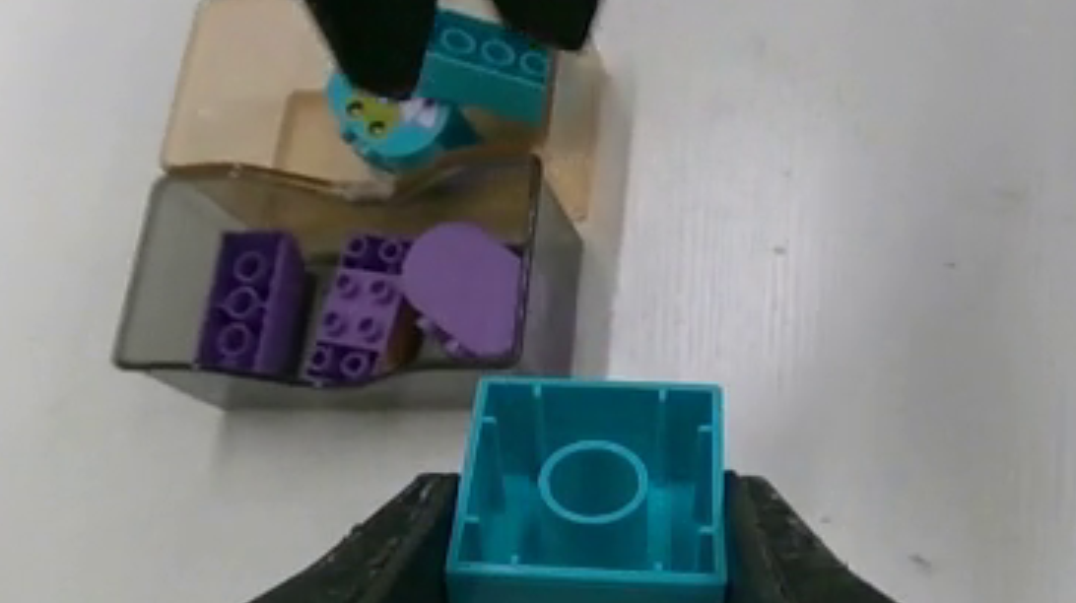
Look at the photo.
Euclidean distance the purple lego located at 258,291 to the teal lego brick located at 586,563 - 36.2 cm
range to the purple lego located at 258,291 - 46.4 cm
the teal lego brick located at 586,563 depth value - 13.6 cm
